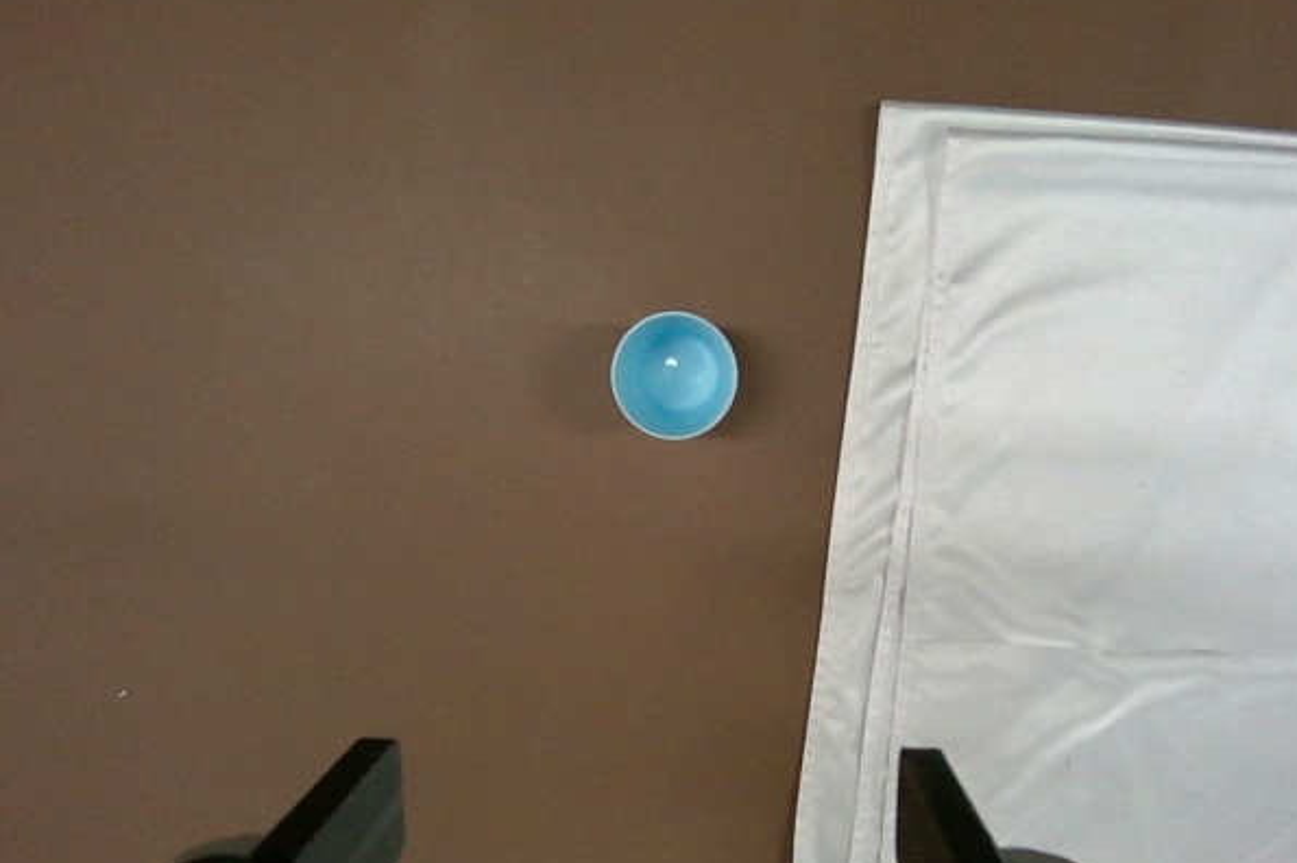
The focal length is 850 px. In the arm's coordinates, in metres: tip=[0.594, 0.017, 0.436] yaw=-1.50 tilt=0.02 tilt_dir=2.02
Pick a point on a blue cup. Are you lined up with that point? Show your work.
Blue cup: at (676, 365)
Where the gripper would land: (704, 494)
Gap right in the picture ≈ -0.018 m
Gap up in the picture ≈ 0.091 m
Picture right, in the arm's axes = (cos(yaw), sin(yaw)) = (cos(-1.50), sin(-1.50)) = (0.071, -0.997)
Picture up, in the arm's axes = (-sin(yaw), cos(yaw)) = (0.997, 0.071)
Move = gap right · picture right + gap up · picture up = -0.018 · (0.071, -0.997) + 0.091 · (0.997, 0.071) = (0.089, 0.024) m
Target = tip + move = (0.594, 0.017) + (0.089, 0.024) = (0.683, 0.041) m
Distance to move = √(0.089² + 0.024²) = 0.092 m
Lined up (within 0.02 m)? 0.092 ≥ 0.02, so no
